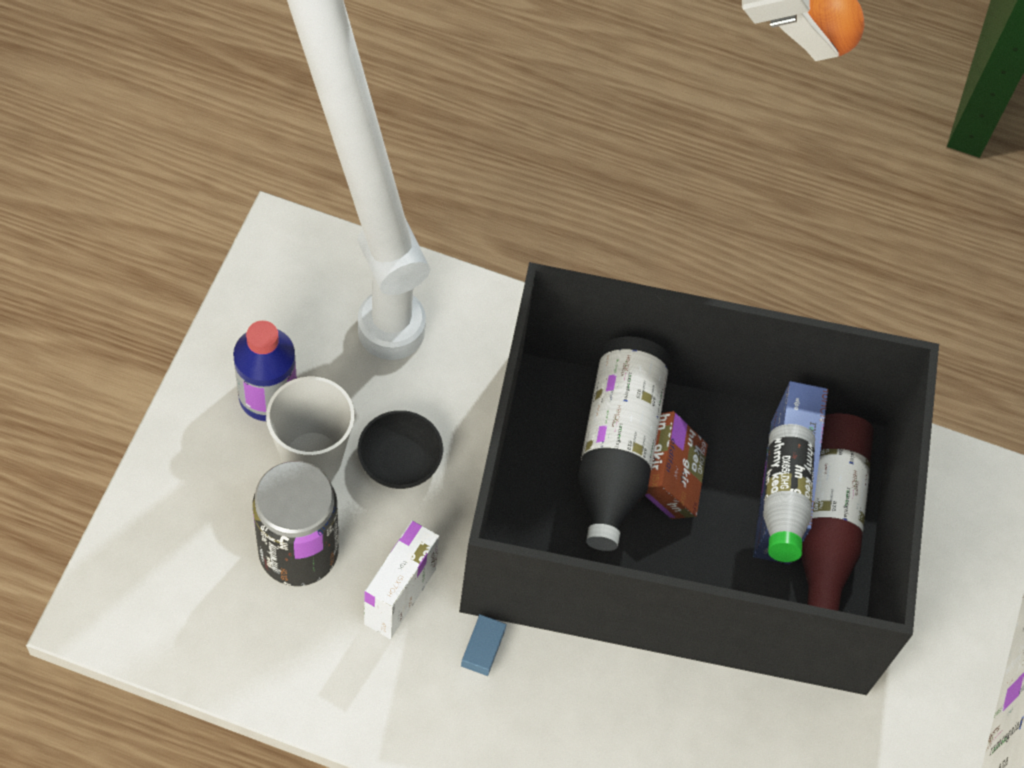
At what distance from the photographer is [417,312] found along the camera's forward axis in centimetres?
190.7

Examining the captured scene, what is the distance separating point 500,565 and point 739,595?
0.705 feet

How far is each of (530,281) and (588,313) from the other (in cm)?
8.7

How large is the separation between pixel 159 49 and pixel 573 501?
141.4cm

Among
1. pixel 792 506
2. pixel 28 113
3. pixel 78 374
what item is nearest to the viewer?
pixel 792 506

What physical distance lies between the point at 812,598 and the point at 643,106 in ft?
4.428

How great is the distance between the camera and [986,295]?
284.7 cm

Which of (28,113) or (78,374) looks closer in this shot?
(78,374)

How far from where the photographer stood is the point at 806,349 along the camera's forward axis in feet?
5.960

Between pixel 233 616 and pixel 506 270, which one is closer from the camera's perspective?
pixel 233 616

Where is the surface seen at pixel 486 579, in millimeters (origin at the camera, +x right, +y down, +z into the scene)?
(-23, 180, 1710)

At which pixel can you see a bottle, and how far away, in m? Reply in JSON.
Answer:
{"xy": [621, 434], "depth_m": 1.768}

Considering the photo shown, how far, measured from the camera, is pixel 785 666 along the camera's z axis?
1760 mm

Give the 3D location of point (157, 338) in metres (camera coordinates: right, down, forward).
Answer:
(-0.517, -0.066, 2.710)

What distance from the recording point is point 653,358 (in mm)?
1816

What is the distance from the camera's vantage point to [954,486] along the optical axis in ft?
6.227

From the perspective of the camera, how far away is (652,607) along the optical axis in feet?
5.558

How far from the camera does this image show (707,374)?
6.220ft
